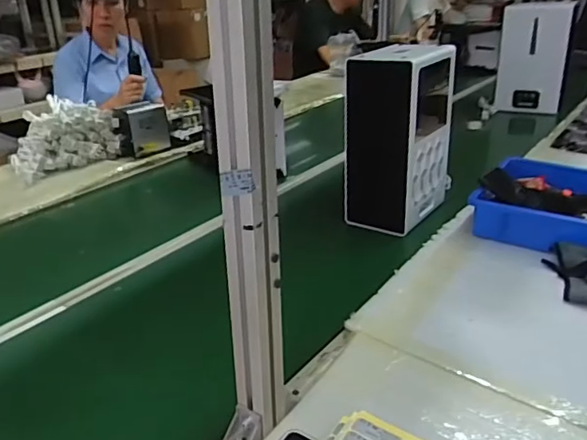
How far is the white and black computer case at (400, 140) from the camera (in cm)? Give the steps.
Edges: (401, 44), (396, 236)
Physical size ~ 39.4 cm
Size in the image = sqrt((401 - 396)**2 + (236 - 44)**2) = 192 px
Focal length ~ 540 px
Distance = focal length * physical size / size in the image = 540 * 39.4 / 192 = 110.8 cm
